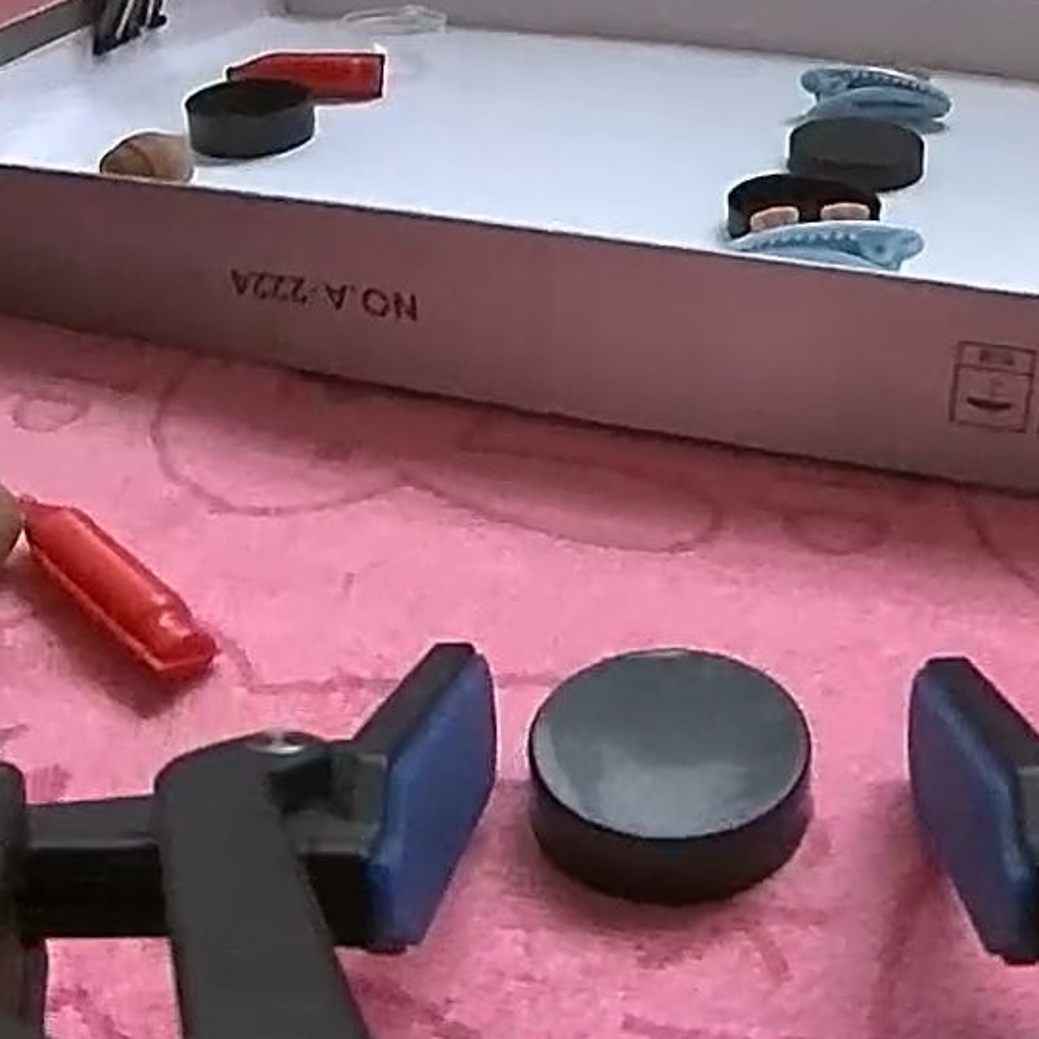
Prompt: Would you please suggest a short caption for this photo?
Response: Gripper poised around a dark disc

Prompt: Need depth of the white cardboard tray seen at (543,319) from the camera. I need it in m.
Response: ~0.233m.

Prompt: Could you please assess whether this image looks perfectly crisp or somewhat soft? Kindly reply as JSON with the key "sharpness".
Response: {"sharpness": "somewhat soft"}

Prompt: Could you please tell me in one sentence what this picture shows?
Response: A gripper with blue pads is open around a round black object on a pink patterned cloth, with a red item to the left and a shallow white-lined box holding assorted small objects behind it.

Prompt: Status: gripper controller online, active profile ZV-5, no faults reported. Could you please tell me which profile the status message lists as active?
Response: The active profile is ZV-5.

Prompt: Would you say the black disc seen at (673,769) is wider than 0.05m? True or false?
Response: False.

